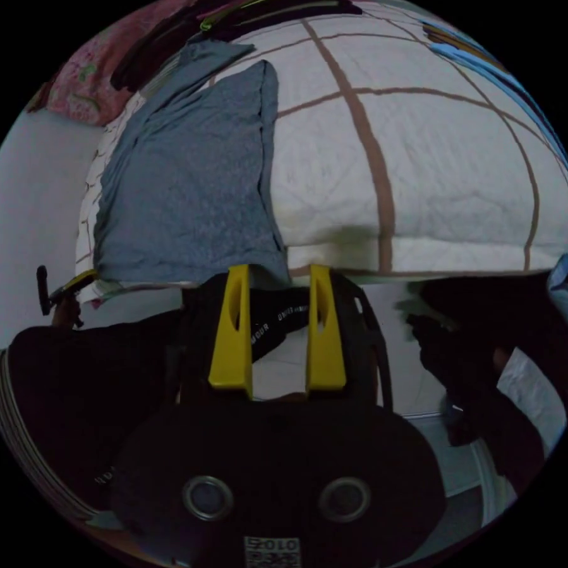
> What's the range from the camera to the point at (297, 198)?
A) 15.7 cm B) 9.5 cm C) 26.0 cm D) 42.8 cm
A) 15.7 cm
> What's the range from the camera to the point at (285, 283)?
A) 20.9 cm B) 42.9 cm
A) 20.9 cm
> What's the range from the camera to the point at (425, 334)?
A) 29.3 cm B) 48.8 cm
B) 48.8 cm
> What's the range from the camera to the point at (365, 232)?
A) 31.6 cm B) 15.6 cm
B) 15.6 cm
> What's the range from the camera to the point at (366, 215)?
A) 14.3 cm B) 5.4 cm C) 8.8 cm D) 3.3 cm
A) 14.3 cm
